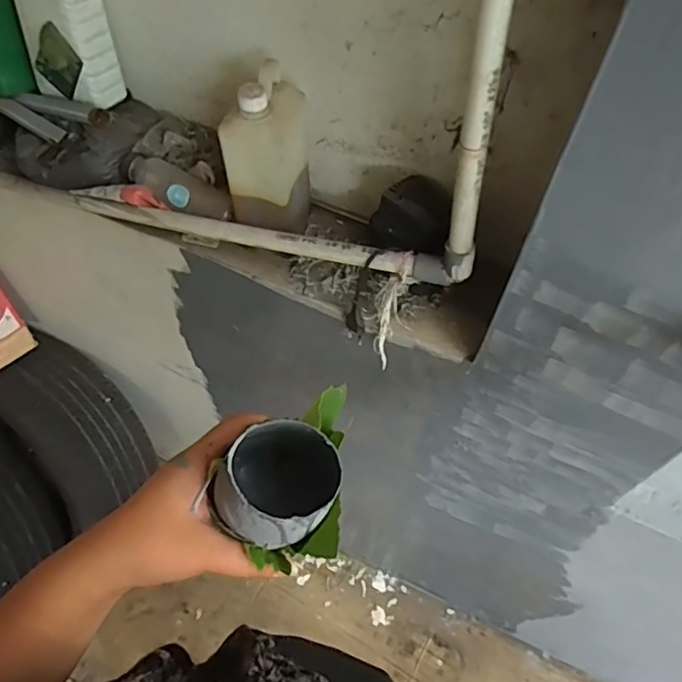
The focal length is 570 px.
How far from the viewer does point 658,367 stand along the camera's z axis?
0.506m

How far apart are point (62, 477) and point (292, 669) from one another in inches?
34.39

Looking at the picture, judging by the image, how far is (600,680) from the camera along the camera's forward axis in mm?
1268

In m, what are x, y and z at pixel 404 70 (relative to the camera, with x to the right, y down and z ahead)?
(0.064, -0.274, 0.571)

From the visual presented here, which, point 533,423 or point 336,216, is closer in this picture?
point 533,423

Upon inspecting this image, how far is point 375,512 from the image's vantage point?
141.8cm

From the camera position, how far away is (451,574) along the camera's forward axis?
1376 millimetres

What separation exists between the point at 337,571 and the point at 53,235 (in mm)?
989

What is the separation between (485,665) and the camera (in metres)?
1.296

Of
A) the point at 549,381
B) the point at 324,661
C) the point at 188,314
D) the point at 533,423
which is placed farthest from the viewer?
the point at 188,314

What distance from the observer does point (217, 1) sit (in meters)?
0.623

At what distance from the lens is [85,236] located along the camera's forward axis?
0.881 meters

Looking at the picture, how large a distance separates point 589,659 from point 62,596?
131.1 centimetres

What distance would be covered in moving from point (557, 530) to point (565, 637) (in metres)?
0.649

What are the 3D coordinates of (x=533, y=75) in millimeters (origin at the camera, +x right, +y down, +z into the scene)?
(176, -243, 517)

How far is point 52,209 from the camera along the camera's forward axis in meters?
0.808

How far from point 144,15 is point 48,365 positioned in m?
0.693

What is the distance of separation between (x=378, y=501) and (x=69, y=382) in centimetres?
76.8

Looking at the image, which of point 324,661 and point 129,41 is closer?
point 324,661

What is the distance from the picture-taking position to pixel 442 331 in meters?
0.655

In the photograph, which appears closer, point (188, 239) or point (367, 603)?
point (188, 239)

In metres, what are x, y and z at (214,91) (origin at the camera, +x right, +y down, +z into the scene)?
(-0.158, -0.312, 0.706)

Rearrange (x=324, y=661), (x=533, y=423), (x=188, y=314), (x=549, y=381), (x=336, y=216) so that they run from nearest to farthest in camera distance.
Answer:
(x=324, y=661) → (x=549, y=381) → (x=533, y=423) → (x=336, y=216) → (x=188, y=314)
